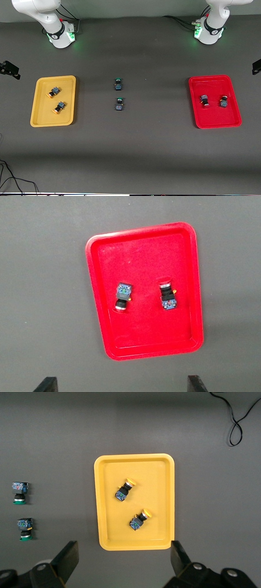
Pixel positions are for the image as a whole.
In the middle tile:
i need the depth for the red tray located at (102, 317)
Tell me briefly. Maybe 0.582 m.
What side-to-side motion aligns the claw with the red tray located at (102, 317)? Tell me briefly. 0.081 m to the left, more or less.
